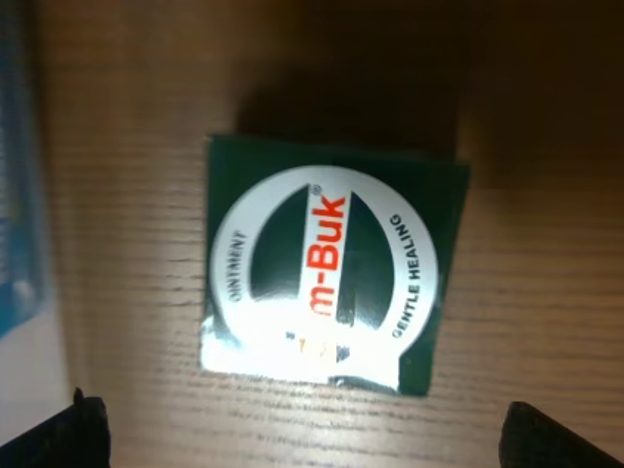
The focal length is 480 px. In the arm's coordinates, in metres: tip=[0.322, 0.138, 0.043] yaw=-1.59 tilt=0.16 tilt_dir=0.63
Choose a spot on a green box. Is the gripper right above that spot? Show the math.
Green box: at (332, 219)
Spot straight below the gripper: (316, 358)
Offset right in the image ≈ 0.003 m
Offset up in the image ≈ 0.038 m
Image right, in the arm's axes = (cos(yaw), sin(yaw)) = (cos(-1.59), sin(-1.59)) = (-0.019, -1.000)
Image up, in the arm's axes = (-sin(yaw), cos(yaw)) = (1.000, -0.019)
Move = offset right · image right + offset up · image up = 0.003 · (-0.019, -1.000) + 0.038 · (1.000, -0.019) = (0.038, -0.004) m
New position = tip + move = (0.322, 0.138) + (0.038, -0.004) = (0.360, 0.134) m
Length of the move = √(0.038² + (-0.004)²) = 0.038 m
Lined up (within 0.02 m)? 0.038 ≥ 0.02, so no
